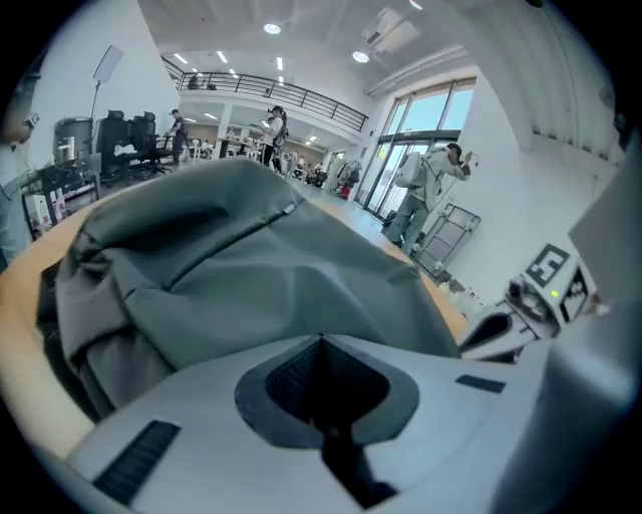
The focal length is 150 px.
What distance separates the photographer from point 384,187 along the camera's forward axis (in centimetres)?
409.9

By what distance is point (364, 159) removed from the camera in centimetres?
470.2

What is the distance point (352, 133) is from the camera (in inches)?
181.08

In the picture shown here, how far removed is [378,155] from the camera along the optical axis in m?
4.42

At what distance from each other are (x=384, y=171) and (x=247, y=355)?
5.36 meters

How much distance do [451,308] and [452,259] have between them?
220.8 centimetres

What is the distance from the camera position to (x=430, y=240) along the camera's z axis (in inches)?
87.55

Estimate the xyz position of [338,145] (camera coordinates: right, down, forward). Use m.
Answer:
(0.730, -4.423, 5.070)

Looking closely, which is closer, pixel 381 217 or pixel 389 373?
pixel 389 373

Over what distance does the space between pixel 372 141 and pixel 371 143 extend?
0.08m

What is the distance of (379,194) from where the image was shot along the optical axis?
4268mm

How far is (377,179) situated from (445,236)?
320.3 centimetres

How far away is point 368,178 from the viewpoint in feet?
15.71

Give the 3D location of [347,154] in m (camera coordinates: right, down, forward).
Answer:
(1.102, -4.147, 5.266)

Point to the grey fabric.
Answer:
(251, 270)

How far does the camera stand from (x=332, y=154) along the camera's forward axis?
5.24 m
